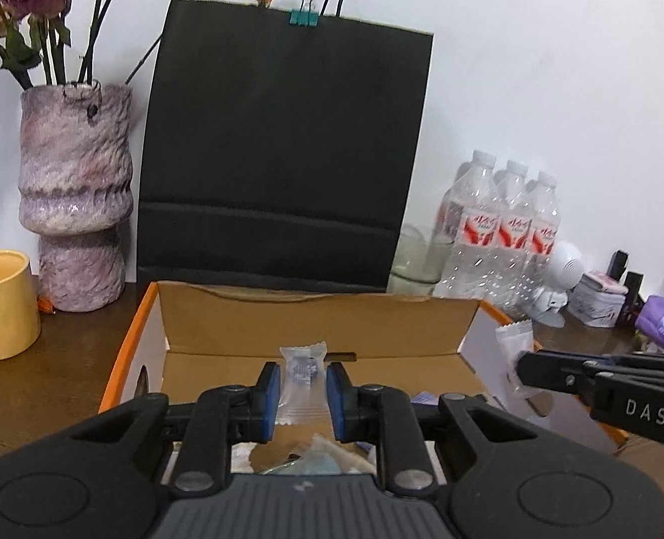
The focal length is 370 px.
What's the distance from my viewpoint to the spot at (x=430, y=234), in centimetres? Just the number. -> 51.2
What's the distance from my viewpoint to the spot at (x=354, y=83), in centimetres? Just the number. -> 31.1
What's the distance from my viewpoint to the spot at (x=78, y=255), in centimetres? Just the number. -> 31.7
